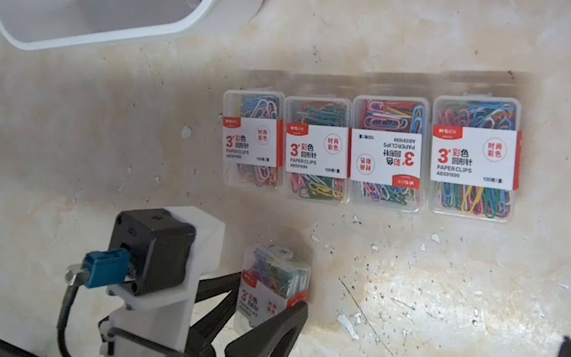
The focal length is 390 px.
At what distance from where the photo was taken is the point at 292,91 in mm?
308

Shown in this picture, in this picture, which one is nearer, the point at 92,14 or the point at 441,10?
the point at 441,10

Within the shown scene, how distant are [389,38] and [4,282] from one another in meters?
0.533

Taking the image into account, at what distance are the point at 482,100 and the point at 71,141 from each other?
1.337 feet

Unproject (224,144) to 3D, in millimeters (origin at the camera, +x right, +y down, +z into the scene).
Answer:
(-43, -26, 317)

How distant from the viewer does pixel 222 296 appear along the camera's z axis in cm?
37.2

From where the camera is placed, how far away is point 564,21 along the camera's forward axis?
197 mm

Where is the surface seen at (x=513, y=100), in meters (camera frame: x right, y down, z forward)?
(0.132, -0.042, 0.203)

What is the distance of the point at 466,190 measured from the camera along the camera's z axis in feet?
0.729

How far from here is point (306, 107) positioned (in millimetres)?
277

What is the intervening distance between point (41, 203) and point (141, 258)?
1.095ft

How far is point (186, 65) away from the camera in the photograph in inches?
14.21

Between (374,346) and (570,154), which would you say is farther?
(374,346)

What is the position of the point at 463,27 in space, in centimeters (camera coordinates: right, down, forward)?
(11.4, -9.1, 23.0)

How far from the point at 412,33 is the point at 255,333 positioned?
0.683ft

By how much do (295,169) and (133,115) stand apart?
0.193 m

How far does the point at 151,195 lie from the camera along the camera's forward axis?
40.6 cm

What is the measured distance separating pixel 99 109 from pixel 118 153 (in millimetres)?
45

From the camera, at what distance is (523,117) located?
0.712 feet

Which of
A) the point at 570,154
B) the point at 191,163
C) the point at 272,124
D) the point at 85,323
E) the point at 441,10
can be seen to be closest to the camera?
the point at 570,154

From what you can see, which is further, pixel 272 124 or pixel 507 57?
pixel 272 124

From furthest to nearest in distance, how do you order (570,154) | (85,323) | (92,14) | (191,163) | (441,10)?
1. (85,323)
2. (92,14)
3. (191,163)
4. (441,10)
5. (570,154)

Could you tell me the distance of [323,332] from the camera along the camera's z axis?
1.058ft
